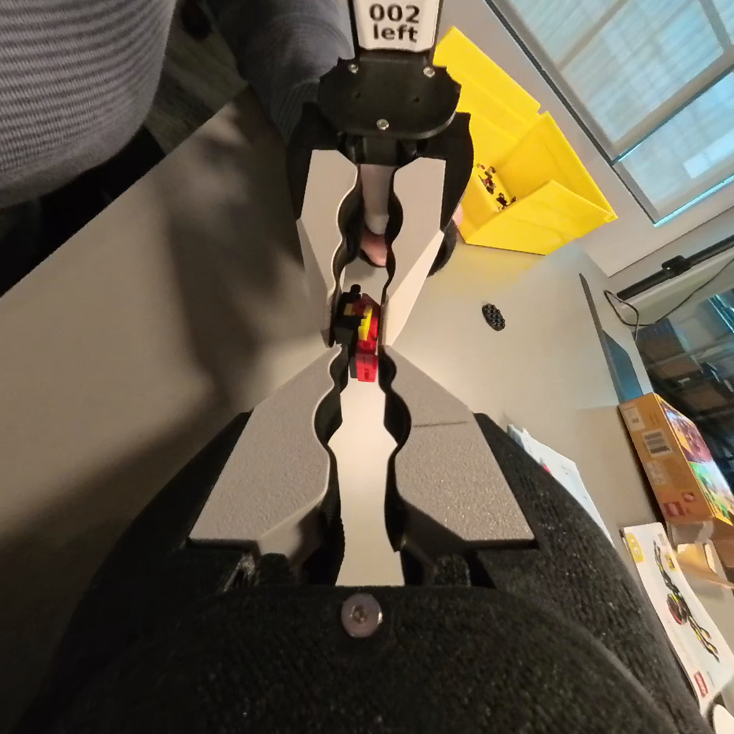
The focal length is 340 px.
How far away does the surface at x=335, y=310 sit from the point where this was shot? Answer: 15.7 centimetres
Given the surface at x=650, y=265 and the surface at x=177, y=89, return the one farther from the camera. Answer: The surface at x=650, y=265
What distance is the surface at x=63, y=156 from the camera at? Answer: 14.5 centimetres
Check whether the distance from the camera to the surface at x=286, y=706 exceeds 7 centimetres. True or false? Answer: False
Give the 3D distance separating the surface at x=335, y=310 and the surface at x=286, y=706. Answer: 13.5 centimetres
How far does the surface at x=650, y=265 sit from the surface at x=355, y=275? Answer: 367.0 centimetres
